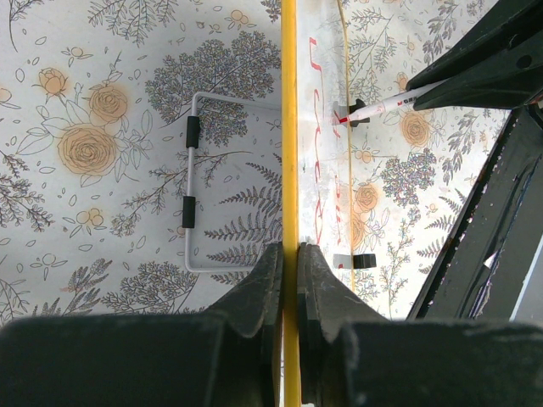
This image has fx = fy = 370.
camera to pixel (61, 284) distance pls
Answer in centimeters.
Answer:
27.6 cm
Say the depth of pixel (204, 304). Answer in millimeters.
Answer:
308 mm
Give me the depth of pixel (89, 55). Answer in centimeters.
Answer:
29.5 cm
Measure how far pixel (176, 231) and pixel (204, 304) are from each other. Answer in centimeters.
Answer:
6.6 cm
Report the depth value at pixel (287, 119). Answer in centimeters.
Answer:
14.1 cm
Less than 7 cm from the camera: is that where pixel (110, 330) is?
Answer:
yes
